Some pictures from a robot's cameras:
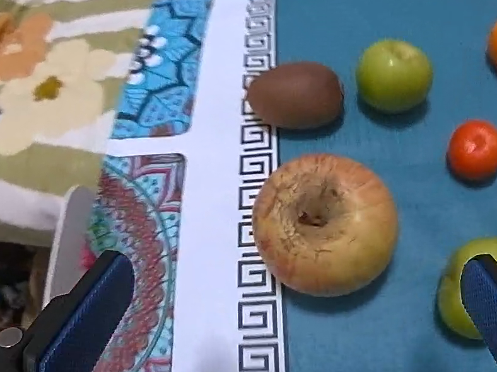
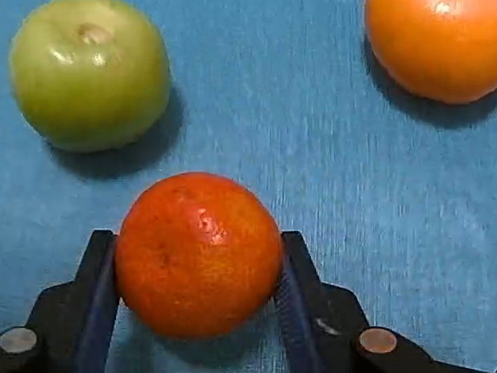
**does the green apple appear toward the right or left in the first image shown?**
right

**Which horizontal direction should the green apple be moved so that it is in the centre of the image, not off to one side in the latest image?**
right

